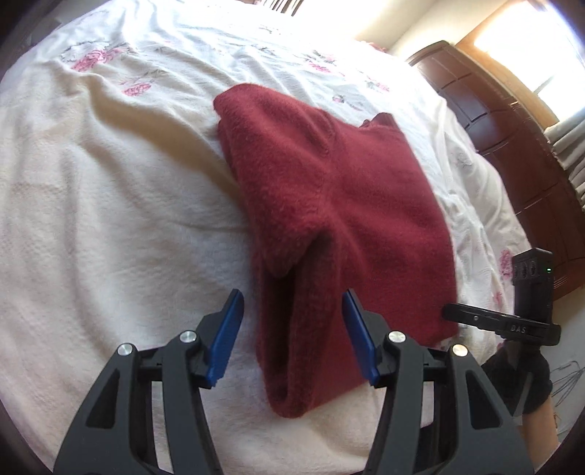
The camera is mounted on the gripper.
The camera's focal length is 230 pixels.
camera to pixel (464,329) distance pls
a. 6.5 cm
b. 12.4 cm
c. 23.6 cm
c
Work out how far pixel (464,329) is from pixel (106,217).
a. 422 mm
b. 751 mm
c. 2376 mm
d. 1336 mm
a
